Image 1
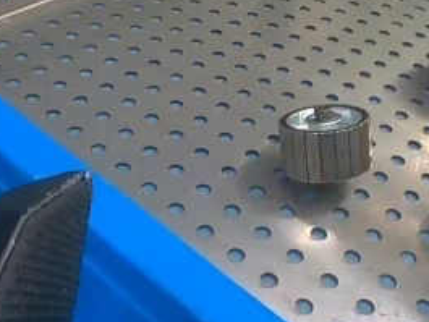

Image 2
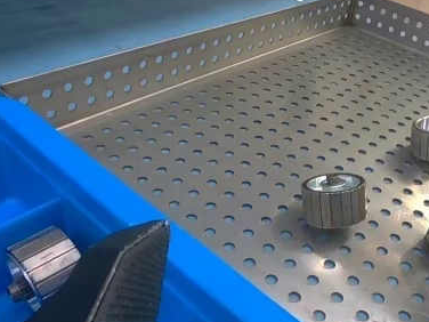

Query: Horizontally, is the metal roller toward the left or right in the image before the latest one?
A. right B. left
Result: A.
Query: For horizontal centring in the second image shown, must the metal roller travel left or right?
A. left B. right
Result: A.
